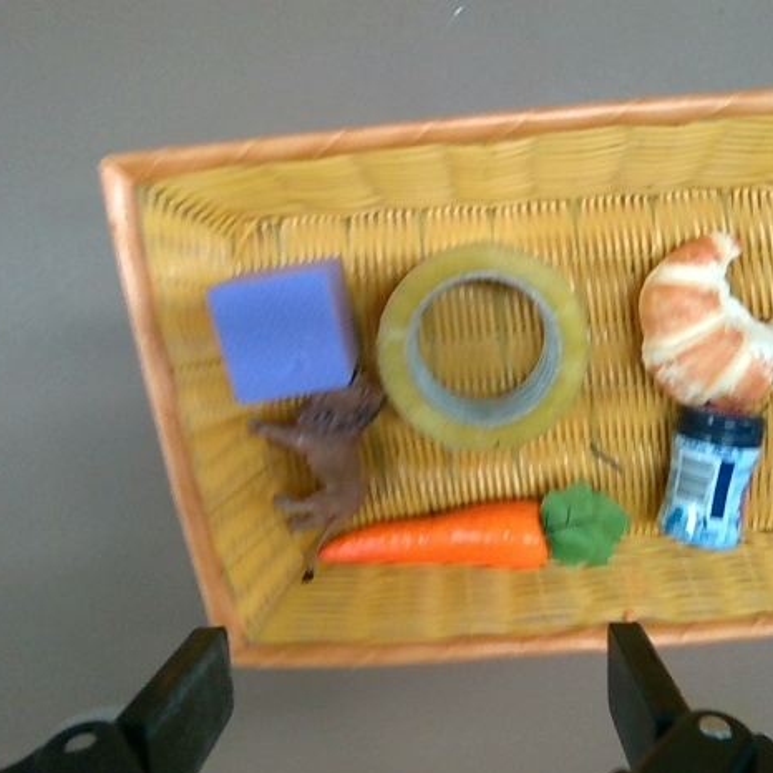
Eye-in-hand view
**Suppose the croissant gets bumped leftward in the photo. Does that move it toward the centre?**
yes

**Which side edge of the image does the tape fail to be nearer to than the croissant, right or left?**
right

